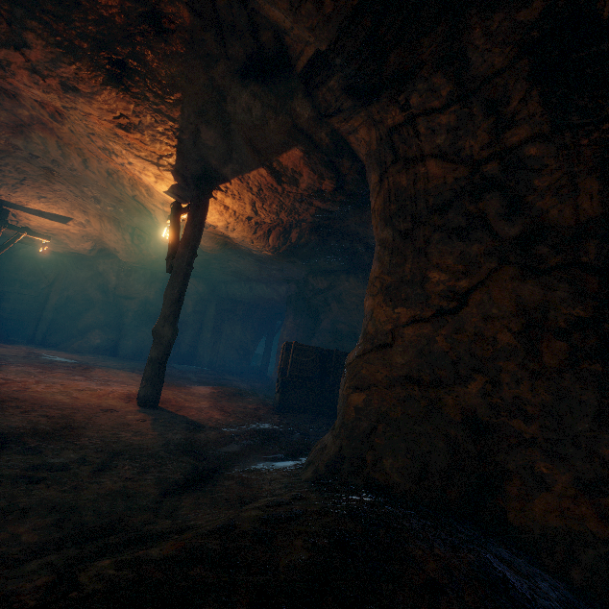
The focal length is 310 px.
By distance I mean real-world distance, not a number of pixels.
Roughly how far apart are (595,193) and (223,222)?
7.35 meters

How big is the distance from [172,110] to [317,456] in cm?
565

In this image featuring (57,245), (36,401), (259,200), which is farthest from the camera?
(57,245)

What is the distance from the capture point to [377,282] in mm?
4069

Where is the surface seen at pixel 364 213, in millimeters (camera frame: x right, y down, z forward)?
(1517, -2292, 7746)

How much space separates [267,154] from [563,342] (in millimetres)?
5159

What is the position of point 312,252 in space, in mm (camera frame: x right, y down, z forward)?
(273, -1735, 10166)

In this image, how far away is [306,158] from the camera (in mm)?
5550

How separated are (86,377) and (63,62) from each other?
624 cm

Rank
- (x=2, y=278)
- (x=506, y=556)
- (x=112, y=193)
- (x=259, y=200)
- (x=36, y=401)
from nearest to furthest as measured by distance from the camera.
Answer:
(x=506, y=556) < (x=36, y=401) < (x=259, y=200) < (x=112, y=193) < (x=2, y=278)

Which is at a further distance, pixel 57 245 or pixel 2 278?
pixel 2 278

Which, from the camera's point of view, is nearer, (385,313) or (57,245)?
(385,313)

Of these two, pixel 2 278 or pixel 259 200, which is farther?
pixel 2 278

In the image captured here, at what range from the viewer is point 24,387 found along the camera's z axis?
5.21 m

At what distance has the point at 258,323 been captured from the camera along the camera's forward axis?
21.2 meters

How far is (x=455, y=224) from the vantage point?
352cm

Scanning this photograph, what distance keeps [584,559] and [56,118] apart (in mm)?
10239

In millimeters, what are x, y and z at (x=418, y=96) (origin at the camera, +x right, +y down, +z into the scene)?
(1361, -2485, 3663)

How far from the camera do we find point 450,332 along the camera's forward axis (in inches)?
125

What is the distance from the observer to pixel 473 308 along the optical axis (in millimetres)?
3072

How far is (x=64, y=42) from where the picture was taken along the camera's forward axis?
13.2 feet

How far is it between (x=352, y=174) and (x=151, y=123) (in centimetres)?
366

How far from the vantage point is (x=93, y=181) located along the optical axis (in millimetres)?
8857
